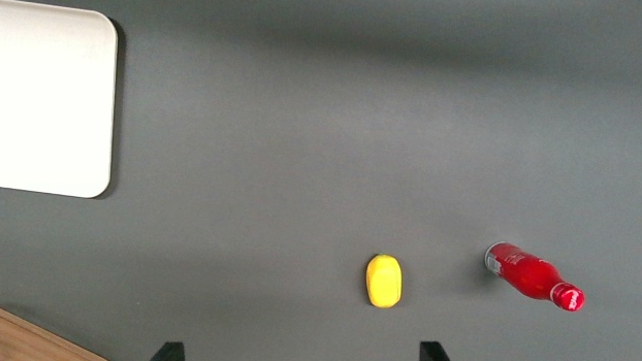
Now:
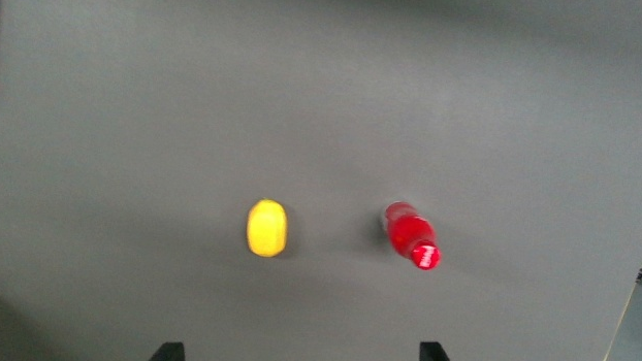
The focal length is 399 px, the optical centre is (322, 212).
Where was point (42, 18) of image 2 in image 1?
[162, 111]
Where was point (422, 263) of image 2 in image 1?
[570, 306]
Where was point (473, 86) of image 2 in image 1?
[558, 132]
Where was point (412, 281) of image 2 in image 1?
[518, 315]
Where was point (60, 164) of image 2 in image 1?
[181, 241]
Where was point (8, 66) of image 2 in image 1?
[131, 157]
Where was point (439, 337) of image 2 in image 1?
out of view
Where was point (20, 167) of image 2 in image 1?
[143, 248]
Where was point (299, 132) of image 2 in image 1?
[404, 190]
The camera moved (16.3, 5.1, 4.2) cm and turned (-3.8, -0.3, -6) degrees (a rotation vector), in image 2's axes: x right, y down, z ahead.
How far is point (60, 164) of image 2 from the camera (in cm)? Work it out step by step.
In image 1: (181, 241)
Lens distortion: small
Without the rotation = (181, 241) rotated by (3.8, 0.3, 6) degrees = (183, 200)
Shift in x = 183 − 60 = 123 px
Pixels from centre = 183 − 322 = -139 px
Depth = (focal length × move right − pixels from centre × move ahead) / shift = (399 × 16.3 − (-139) × 4.2) / 123 = (6503.7 − (-583.8)) / 123 = 7087.5 / 123 = 57.6 cm
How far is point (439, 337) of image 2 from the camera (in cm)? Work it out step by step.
In image 1: out of view, so can't triangulate
Depth by eye ≈ 60.4 cm
